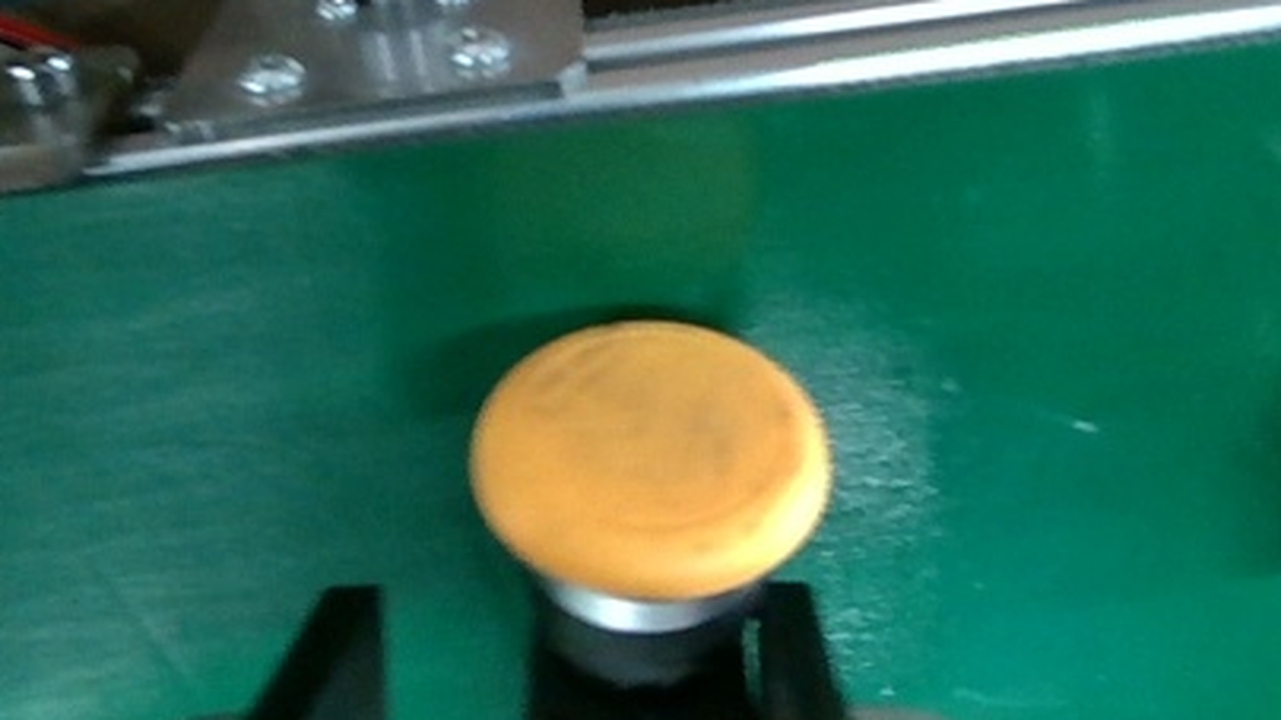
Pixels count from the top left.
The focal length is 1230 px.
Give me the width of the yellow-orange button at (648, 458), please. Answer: That'd be about 41 millimetres.
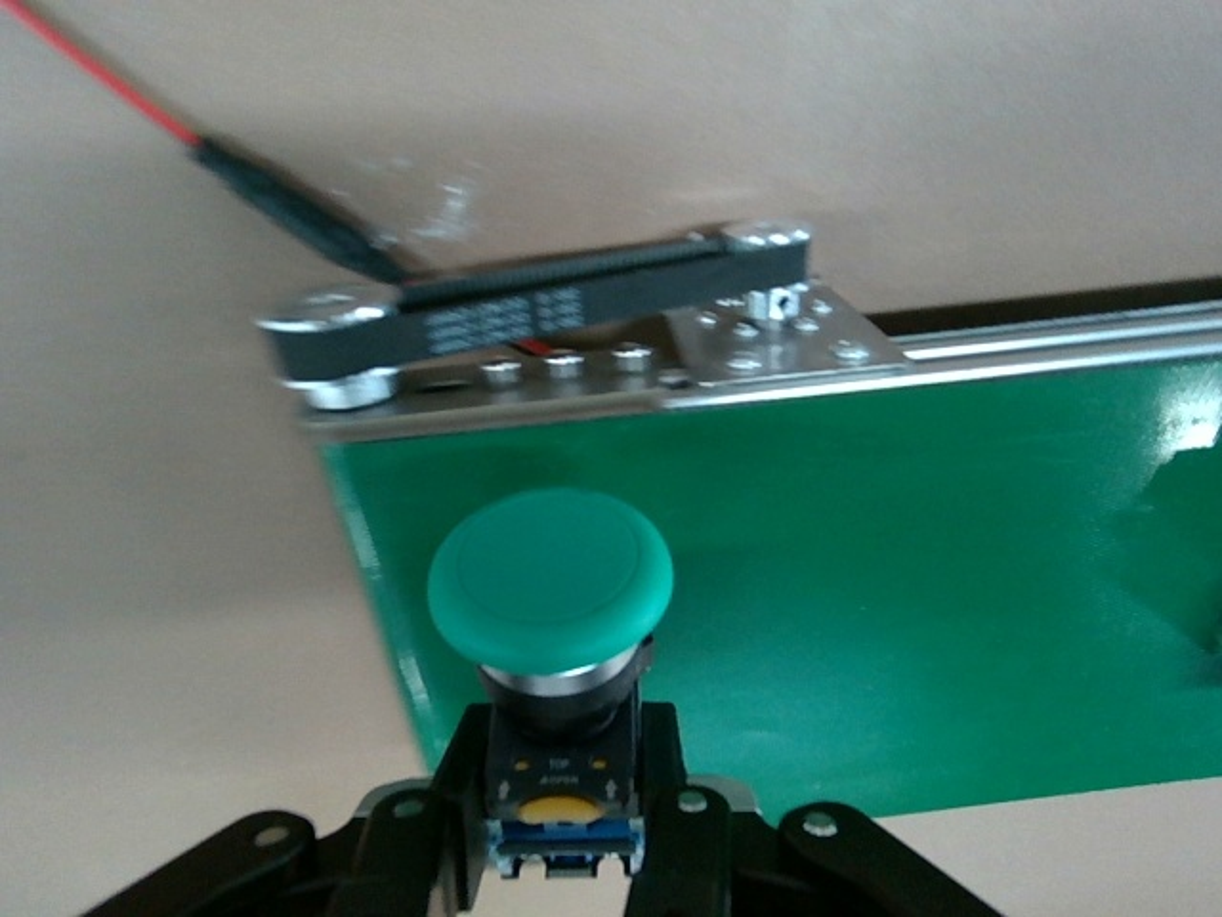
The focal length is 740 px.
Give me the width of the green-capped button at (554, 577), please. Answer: That'd be about 40 millimetres.
